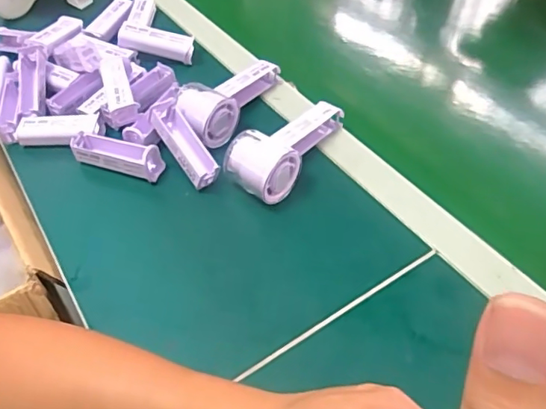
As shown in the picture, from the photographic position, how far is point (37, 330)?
0.37 meters

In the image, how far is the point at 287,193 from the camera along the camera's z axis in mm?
539

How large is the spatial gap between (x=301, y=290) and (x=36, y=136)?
1.168 feet

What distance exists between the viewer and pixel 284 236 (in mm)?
522

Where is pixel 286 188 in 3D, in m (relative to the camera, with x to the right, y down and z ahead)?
(0.012, -0.017, 0.536)

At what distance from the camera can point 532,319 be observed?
0.12m

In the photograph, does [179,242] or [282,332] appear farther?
[179,242]

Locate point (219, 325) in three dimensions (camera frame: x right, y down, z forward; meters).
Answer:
(-0.048, 0.106, 0.470)

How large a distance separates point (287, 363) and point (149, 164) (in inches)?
9.92

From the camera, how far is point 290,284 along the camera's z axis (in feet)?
1.60

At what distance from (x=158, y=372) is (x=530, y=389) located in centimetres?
27.2

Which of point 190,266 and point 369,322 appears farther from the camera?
point 190,266

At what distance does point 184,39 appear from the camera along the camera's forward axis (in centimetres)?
68.4

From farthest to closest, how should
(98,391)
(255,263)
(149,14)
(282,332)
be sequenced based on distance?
(149,14)
(255,263)
(282,332)
(98,391)

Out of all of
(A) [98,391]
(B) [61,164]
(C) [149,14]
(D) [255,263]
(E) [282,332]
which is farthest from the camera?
(C) [149,14]

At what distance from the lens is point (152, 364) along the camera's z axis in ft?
1.18

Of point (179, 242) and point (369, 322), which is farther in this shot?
point (179, 242)

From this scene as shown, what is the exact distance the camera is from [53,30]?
700mm

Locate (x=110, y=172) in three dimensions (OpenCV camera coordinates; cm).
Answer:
(-18.4, -3.6, 57.6)

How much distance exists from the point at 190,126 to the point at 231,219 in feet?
0.37

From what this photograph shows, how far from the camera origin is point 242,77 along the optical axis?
624 mm

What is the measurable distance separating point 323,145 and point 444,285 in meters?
0.20

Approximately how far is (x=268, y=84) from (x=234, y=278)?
275mm
